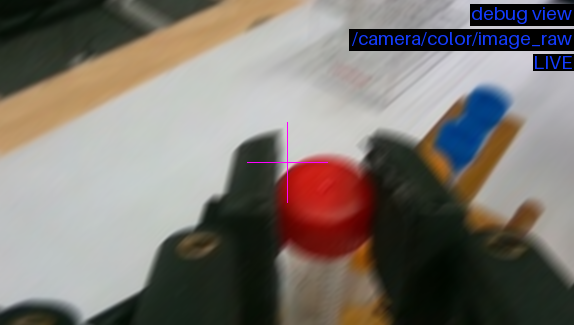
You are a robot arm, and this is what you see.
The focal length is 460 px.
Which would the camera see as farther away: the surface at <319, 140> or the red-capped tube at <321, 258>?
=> The surface at <319, 140>
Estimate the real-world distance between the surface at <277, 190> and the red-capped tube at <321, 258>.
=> 1.6cm
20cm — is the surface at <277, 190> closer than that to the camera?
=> Yes
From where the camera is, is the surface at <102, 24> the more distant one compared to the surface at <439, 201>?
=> Yes
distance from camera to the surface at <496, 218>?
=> 28.2cm
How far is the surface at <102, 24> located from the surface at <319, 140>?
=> 165.7cm
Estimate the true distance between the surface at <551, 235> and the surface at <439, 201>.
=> 26.5cm
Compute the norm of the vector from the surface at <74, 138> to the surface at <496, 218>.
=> 30.0cm
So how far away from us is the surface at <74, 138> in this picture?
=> 34.3cm
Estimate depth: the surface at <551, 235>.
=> 29.5cm
